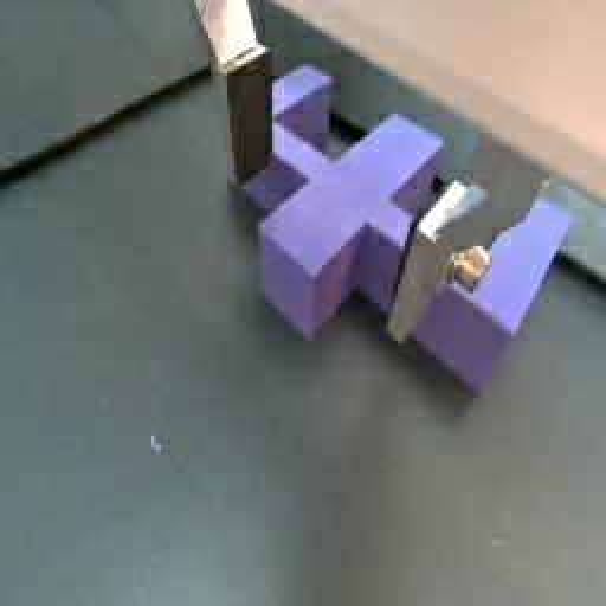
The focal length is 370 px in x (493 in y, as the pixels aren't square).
Q: farther from camera: pixel x=254, y=474 than pixel x=592, y=353?
A: no
Q: What depth would a depth sensor at the camera report for pixel x=337, y=330? [centimeters]
A: about 16.1 cm
Q: i need the depth for pixel x=441, y=86
[centimeters]
A: about 6.6 cm
Q: Distance of pixel x=332, y=512 from the lens? [centimeters]
A: about 12.3 cm
Q: distance camera pixel x=280, y=353
[centimeters]
A: about 15.4 cm
